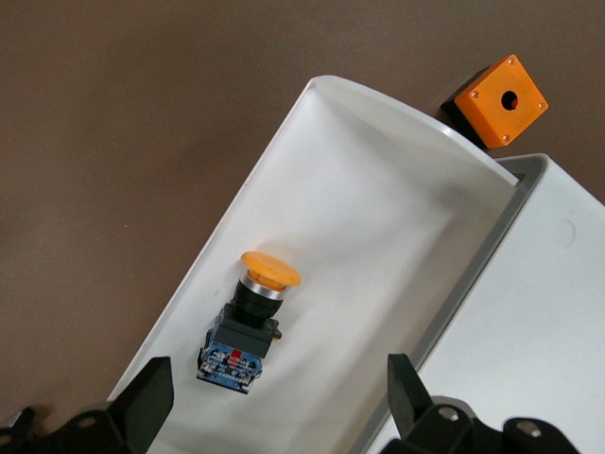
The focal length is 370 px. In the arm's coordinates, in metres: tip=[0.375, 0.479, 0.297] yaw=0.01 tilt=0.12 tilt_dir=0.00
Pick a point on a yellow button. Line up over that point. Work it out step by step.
Yellow button: pixel (269, 271)
Going straight down, the gripper lands at: (274, 317)
Error right in the picture: about -0.003 m
Error up in the picture: about 0.029 m
Picture right, in the arm's axes = (cos(yaw), sin(yaw)) = (cos(0.01), sin(0.01)) = (1.000, 0.010)
Picture up, in the arm's axes = (-sin(yaw), cos(yaw)) = (-0.010, 1.000)
Move = error right * picture right + error up * picture up = -0.003 * (1.000, 0.010) + 0.029 * (-0.010, 1.000) = (-0.003, 0.029) m
New position = tip + move = (0.375, 0.479) + (-0.003, 0.029) = (0.372, 0.508) m
Length of the move = sqrt((-0.003)^2 + 0.029^2) = 0.029 m
Already lined up (within 0.02 m)? 0.029 >= 0.02, so no
